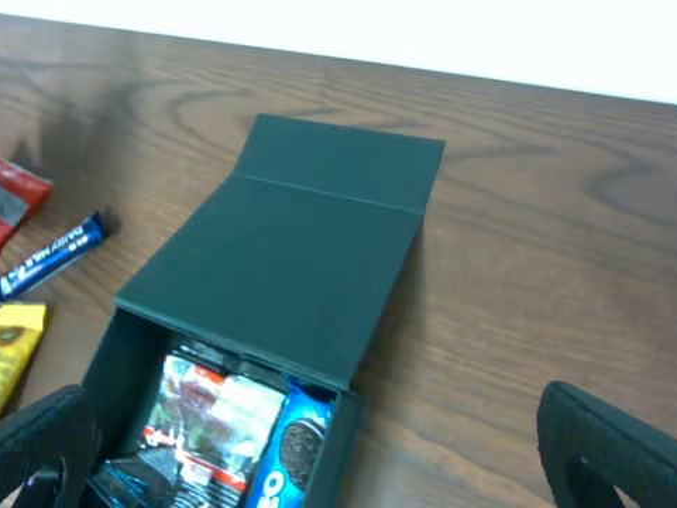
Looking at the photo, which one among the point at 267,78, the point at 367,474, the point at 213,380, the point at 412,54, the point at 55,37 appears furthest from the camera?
the point at 55,37

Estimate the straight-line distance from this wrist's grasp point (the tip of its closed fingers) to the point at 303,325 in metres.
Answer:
0.236

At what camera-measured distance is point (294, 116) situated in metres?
0.484

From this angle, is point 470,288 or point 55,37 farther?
point 55,37

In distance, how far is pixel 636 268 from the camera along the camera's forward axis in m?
0.363

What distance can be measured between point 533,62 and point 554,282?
206 mm

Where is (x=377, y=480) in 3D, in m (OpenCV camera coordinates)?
(0.029, 0.169, 0.344)

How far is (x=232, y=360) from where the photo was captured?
1.269 feet

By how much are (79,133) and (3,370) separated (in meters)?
0.292

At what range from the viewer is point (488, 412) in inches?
13.64

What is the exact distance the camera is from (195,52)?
1.812ft

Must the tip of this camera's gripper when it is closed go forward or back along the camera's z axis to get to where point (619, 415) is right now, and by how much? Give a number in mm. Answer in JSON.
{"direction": "back", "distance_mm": 17}

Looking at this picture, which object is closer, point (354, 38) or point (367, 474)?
point (367, 474)

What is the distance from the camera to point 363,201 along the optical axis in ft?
1.402

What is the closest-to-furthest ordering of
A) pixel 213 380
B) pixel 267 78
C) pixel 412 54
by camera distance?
pixel 213 380
pixel 412 54
pixel 267 78

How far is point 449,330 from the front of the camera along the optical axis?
373 millimetres

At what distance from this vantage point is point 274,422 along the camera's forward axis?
14.26 inches

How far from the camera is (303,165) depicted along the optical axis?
1.497 ft

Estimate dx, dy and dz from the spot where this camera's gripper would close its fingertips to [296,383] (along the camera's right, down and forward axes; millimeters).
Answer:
(-25, 62, 248)

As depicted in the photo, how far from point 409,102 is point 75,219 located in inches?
15.18

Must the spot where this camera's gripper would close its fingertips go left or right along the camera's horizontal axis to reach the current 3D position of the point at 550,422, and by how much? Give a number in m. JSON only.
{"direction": "right", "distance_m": 0.047}

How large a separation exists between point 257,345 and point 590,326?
0.248 m

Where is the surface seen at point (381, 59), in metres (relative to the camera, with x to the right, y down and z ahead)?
(0.045, -0.207, 0.491)

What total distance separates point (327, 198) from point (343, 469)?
0.763 feet

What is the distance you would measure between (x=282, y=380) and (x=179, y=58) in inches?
16.54

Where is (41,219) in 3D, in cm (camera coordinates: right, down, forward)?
(-34.4, -4.0, 50.7)

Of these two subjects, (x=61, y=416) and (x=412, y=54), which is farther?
(x=412, y=54)
